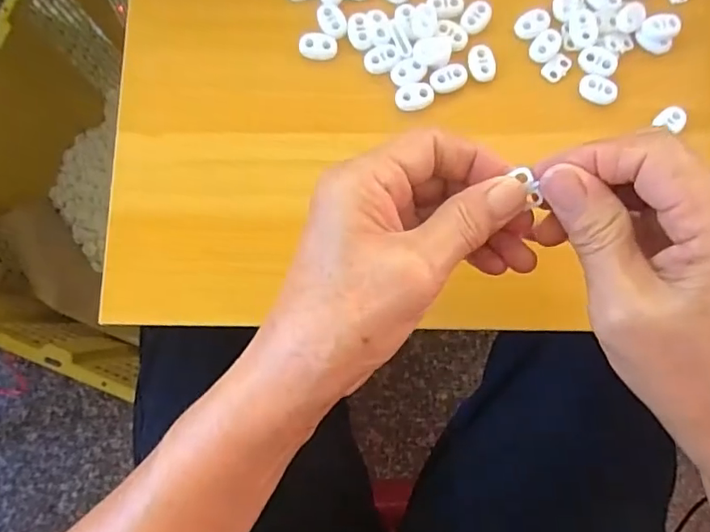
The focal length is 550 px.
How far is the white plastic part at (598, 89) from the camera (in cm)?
32.8
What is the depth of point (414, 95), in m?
0.321
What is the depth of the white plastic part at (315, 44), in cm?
32.6
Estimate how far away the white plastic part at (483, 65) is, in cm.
32.7
